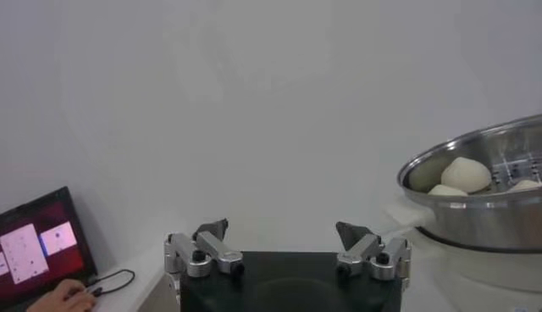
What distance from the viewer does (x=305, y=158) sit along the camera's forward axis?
726 mm

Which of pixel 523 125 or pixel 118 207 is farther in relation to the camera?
pixel 118 207

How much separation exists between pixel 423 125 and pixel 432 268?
0.34 m

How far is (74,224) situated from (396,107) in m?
0.89

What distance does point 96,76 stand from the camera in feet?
2.35

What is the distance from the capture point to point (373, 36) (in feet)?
2.25

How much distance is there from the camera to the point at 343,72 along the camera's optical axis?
0.70 metres

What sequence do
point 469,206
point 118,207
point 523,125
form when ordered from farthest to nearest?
point 118,207 > point 523,125 > point 469,206

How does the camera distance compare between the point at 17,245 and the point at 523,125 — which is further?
the point at 17,245

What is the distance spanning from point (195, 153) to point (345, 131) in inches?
15.45

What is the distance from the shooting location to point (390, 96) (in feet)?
2.30

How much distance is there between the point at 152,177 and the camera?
744 mm

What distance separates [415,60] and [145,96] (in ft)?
2.26

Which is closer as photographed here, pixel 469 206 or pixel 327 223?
pixel 469 206

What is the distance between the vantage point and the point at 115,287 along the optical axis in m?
0.58

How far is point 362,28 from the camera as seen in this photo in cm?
68.5

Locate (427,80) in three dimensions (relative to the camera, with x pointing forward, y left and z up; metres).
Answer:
(0.693, -0.390, 0.201)

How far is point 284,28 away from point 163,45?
1.009 ft

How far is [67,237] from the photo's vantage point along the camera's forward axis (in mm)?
729

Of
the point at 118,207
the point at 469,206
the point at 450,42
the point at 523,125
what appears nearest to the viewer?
the point at 469,206

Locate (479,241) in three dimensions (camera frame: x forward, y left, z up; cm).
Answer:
(33.7, -25.4, -9.8)

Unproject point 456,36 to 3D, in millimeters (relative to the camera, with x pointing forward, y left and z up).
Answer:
(678, -456, 302)

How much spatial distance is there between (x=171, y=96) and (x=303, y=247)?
1.736 feet
